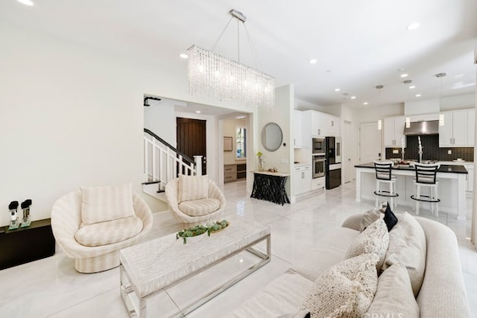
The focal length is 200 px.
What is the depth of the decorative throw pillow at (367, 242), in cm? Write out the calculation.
Endpoints: (382, 216), (347, 257)
Actual span ≈ 35.1 cm
Span in the image = √((382 − 347)² + (257 − 216)²) = 54 px
Distance from the camera = focal length × actual span ÷ span in the image = 200 × 35.1 ÷ 54 = 130.0 cm
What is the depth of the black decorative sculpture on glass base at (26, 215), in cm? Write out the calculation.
Endpoints: (26, 199), (26, 227)
Actual span ≈ 33.8 cm
Span in the image = 227 − 199 = 28 px
Distance from the camera = focal length × actual span ÷ span in the image = 200 × 33.8 ÷ 28 = 241.4 cm
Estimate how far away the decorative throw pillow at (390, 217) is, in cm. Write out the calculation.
Endpoints: (387, 202), (395, 225)
Actual span ≈ 21.8 cm
Span in the image = √((395 − 387)² + (225 − 202)²) = 24 px
Distance from the camera = focal length × actual span ÷ span in the image = 200 × 21.8 ÷ 24 = 181.7 cm
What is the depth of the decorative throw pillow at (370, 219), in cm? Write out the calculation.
Endpoints: (360, 225), (383, 209)
Actual span ≈ 26.4 cm
Span in the image = √((383 − 360)² + (225 − 209)²) = 28 px
Distance from the camera = focal length × actual span ÷ span in the image = 200 × 26.4 ÷ 28 = 188.6 cm
